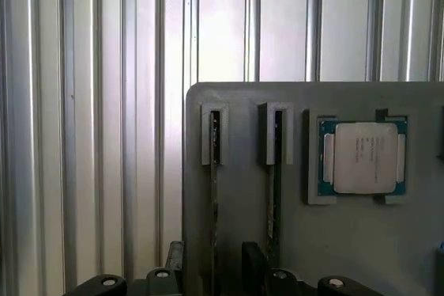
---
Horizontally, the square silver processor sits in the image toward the right.
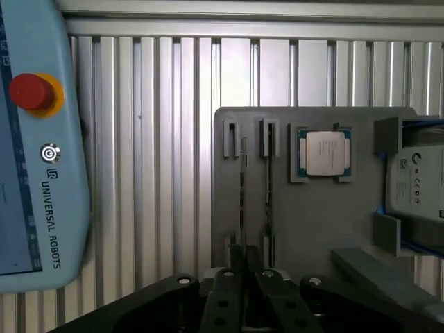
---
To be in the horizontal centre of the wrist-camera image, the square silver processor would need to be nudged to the left.
